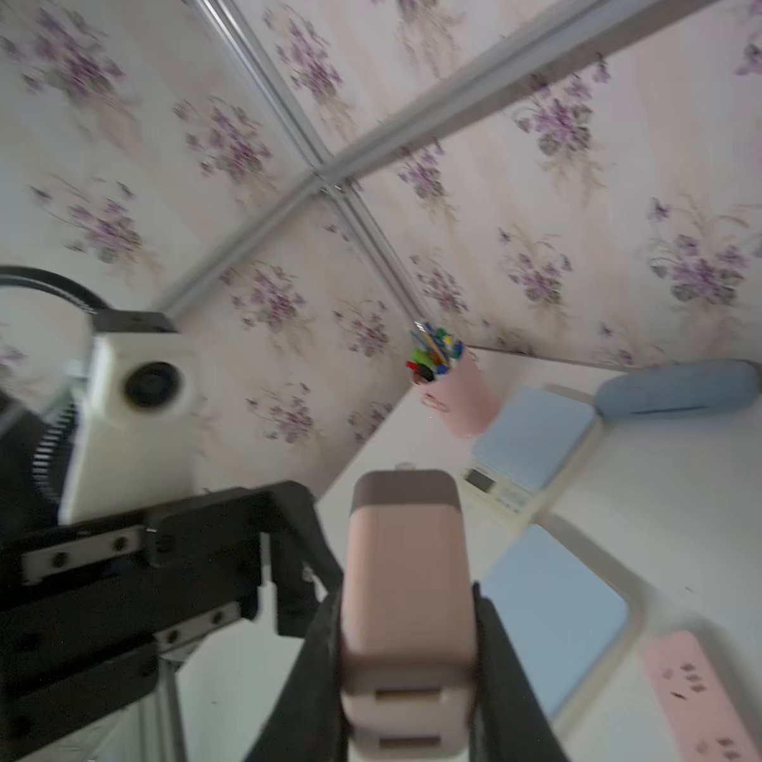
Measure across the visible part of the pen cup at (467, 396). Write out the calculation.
Actual size ≈ 8.4 cm
Edge pixels: (438, 416), (486, 383)
Size in pixels = √((486 − 438)² + (416 − 383)²) = 58 px
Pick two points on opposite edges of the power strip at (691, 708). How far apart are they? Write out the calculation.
Actual size ≈ 4.6 cm
Edge pixels: (667, 722), (725, 691)
Size in pixels = √((725 − 667)² + (722 − 691)²) = 66 px
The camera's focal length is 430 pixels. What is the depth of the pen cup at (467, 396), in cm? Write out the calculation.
Depth = focal length × actual size ÷ size in pixels = 430 × 8.4 ÷ 58 = 62.3 cm
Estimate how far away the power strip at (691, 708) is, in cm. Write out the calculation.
Depth = focal length × actual size ÷ size in pixels = 430 × 4.6 ÷ 66 = 30.0 cm
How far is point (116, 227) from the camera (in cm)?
59.4
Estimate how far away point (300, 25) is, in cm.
56.5
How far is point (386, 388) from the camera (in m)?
0.90
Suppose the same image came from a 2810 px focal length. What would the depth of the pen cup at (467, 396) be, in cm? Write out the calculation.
Depth = focal length × actual size ÷ size in pixels = 2810 × 8.4 ÷ 58 = 407.0 cm
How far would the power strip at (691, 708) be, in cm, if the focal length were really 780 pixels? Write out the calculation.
Depth = focal length × actual size ÷ size in pixels = 780 × 4.6 ÷ 66 = 54.4 cm
